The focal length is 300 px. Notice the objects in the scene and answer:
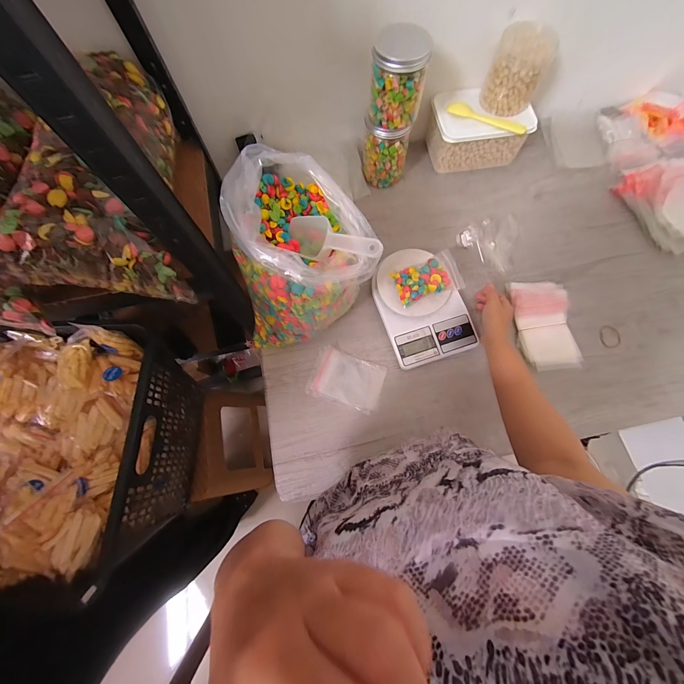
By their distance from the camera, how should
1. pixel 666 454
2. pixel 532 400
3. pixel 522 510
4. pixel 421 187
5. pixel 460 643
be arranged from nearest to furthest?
pixel 460 643 < pixel 522 510 < pixel 532 400 < pixel 421 187 < pixel 666 454

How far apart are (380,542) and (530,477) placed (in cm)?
13.1

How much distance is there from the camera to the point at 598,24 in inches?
24.83

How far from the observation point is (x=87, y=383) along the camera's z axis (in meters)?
0.543

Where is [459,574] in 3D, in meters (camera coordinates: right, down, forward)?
(0.079, 0.156, 0.199)

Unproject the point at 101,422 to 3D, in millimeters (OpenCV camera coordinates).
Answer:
(-446, 150, 550)

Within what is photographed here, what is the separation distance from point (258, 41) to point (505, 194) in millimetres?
558

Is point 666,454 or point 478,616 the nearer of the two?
point 478,616

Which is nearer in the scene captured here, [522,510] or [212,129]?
[522,510]

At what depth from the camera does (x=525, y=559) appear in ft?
0.618

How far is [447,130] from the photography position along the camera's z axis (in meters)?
0.581

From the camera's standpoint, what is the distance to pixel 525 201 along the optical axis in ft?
2.114

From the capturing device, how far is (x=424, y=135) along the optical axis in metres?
0.681

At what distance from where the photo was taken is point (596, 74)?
0.682 meters

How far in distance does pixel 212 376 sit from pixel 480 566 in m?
1.199

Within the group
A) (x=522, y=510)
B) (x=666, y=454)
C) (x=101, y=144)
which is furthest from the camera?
(x=666, y=454)

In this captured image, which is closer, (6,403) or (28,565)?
(28,565)

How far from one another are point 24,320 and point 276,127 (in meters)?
0.559

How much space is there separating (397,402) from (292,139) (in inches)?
23.33

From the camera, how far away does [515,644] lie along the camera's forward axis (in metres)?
0.159

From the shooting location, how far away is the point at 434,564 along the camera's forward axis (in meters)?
0.208

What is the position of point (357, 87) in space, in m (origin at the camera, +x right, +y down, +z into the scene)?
(0.030, -0.489, 0.570)

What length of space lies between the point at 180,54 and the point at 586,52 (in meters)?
0.848
